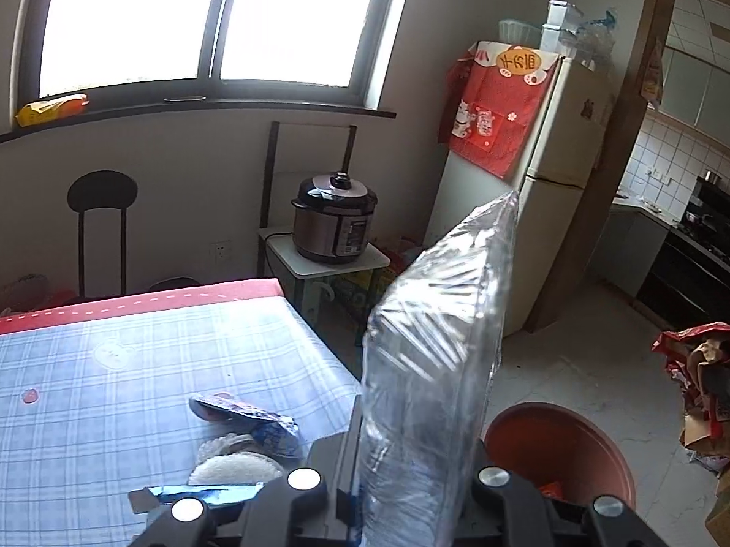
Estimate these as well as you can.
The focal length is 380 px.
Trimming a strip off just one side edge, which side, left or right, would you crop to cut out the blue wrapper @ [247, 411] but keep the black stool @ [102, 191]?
right
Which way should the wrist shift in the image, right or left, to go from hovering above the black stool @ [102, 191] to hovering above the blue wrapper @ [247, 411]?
right
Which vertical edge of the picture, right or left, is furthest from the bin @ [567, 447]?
left
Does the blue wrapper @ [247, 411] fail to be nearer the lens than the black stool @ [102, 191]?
no
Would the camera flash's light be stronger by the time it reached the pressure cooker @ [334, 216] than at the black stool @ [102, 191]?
no
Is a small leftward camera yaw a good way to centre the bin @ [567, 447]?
no
